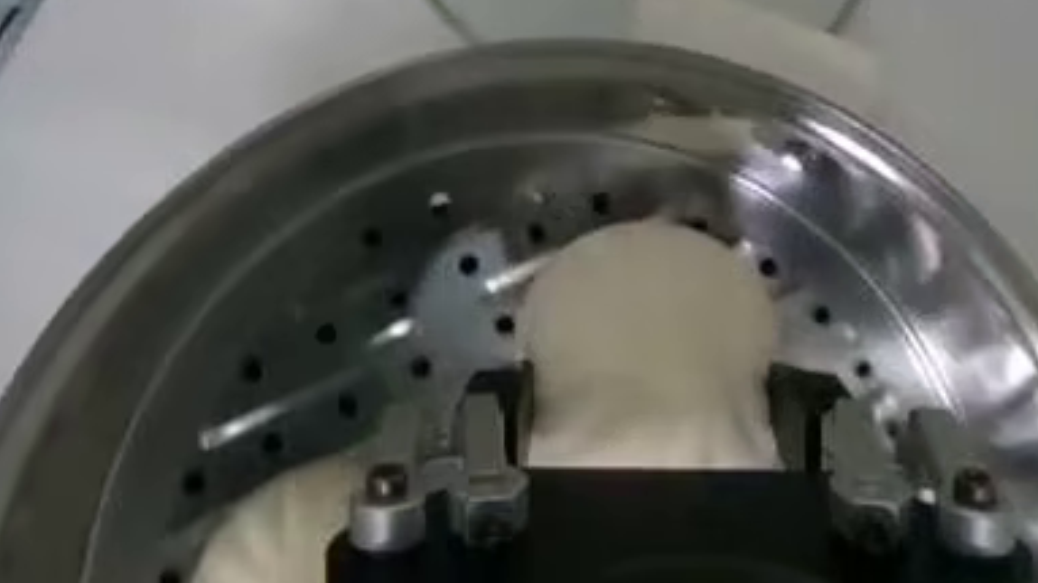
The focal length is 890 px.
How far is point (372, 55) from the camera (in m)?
0.458
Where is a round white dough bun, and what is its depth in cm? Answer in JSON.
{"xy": [649, 332], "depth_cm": 23.2}
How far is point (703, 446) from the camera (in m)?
0.227
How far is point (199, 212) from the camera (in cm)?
21.9
